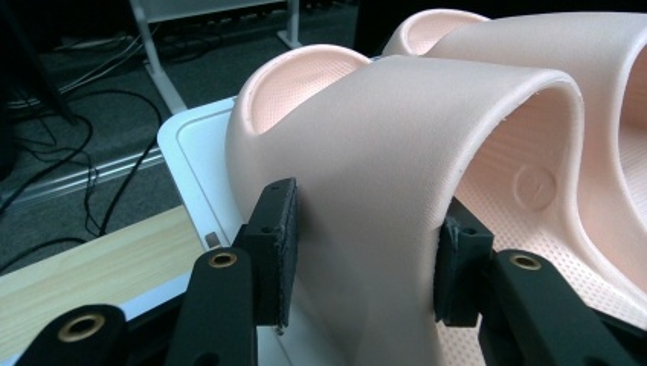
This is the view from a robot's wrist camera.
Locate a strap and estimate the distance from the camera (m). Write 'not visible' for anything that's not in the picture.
(397, 130), 0.079m
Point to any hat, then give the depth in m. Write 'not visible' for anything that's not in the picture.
not visible
